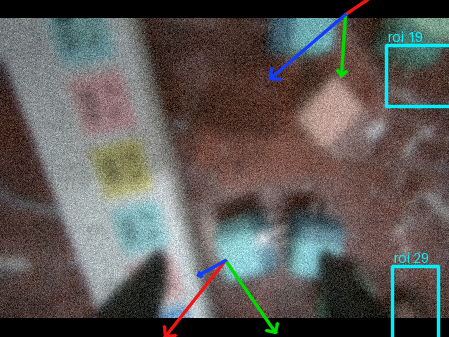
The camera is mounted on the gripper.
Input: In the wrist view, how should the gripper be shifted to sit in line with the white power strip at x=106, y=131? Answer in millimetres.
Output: Left: 90 mm / up: 37 mm.
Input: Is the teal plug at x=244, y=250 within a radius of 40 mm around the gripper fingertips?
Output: No.
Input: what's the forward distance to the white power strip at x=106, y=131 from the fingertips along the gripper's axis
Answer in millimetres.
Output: About 61 mm.
